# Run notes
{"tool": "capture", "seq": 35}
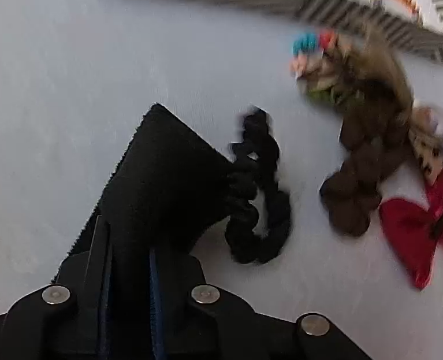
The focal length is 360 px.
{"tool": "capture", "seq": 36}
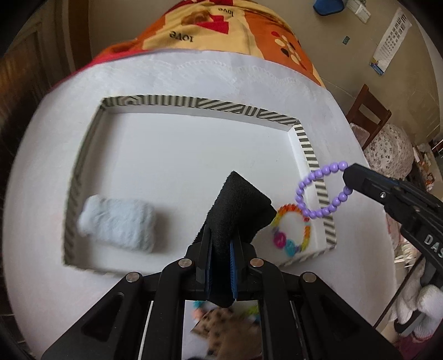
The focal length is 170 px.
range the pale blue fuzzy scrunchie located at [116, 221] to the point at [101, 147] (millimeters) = 125
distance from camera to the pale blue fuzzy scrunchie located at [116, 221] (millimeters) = 131
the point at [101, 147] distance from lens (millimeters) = 189
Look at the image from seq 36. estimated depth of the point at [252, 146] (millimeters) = 259
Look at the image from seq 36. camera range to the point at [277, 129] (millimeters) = 294
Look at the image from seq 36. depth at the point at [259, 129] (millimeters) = 280
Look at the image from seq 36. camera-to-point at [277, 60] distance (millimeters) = 308
